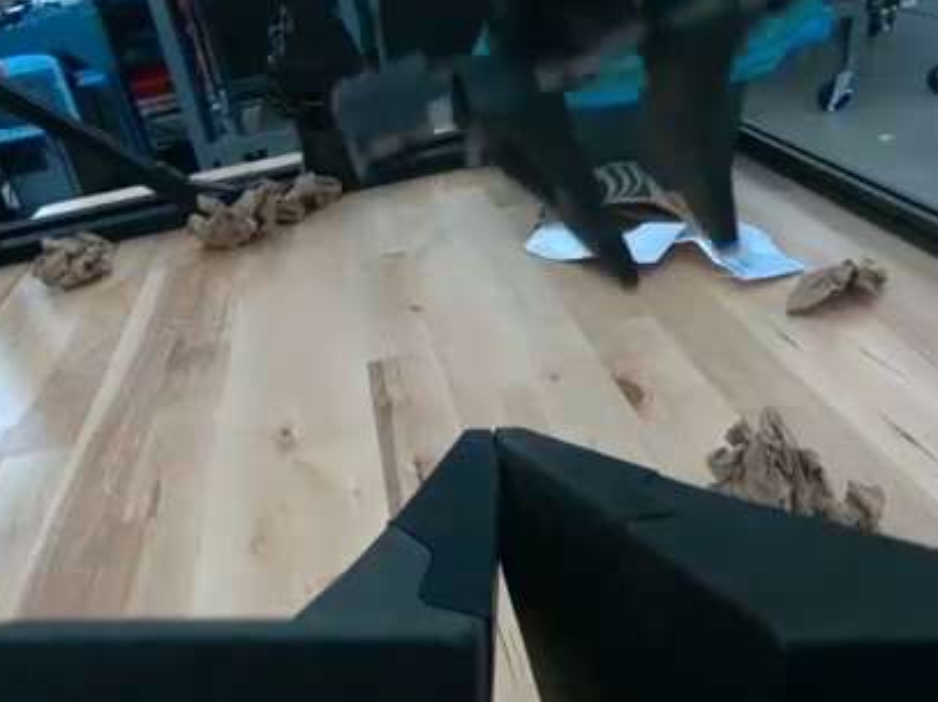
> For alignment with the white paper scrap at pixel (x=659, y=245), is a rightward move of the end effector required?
Yes
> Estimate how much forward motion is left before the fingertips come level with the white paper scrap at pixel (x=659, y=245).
15.9 inches
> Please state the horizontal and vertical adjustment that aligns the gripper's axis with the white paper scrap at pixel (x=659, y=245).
Right: 6.0 inches, down: 2.9 inches
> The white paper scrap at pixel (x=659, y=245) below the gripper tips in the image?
No
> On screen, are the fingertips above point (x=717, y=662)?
Yes
